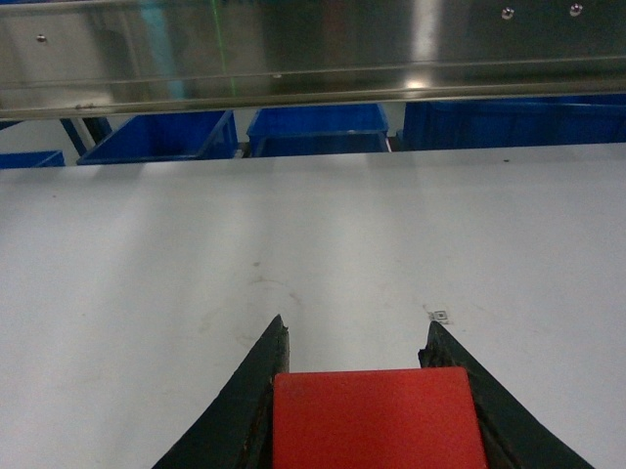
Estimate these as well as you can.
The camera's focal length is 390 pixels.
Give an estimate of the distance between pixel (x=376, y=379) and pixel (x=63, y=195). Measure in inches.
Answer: 19.2
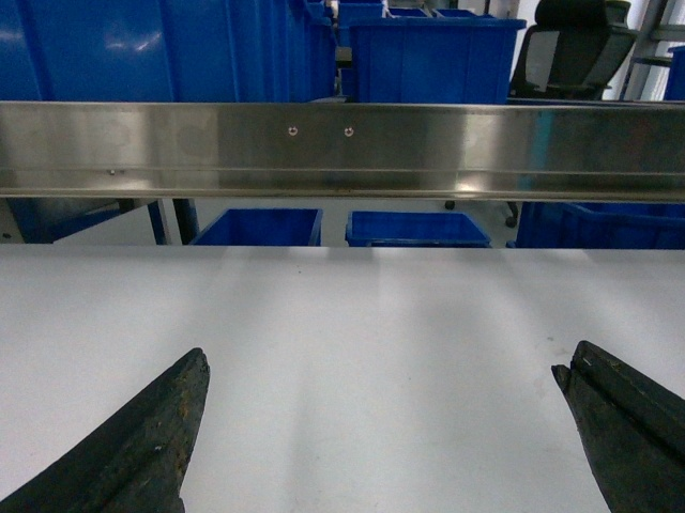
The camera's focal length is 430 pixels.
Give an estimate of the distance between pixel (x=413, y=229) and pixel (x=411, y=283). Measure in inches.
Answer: 43.0
